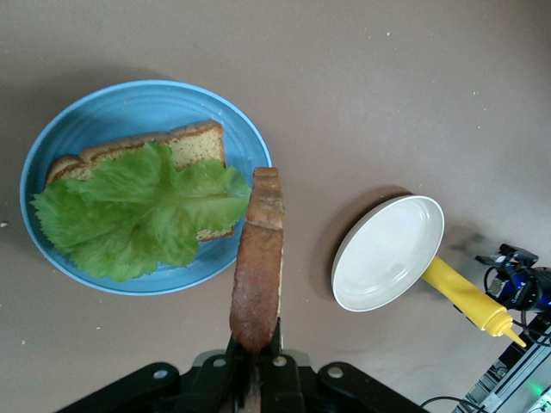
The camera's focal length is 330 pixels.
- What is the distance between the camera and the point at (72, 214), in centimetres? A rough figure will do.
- 24 centimetres
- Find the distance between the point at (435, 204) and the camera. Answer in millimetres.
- 469 millimetres
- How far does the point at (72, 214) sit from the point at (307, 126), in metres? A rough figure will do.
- 0.22 metres
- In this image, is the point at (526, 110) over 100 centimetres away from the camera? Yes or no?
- No
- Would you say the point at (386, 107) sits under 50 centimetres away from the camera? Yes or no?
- Yes
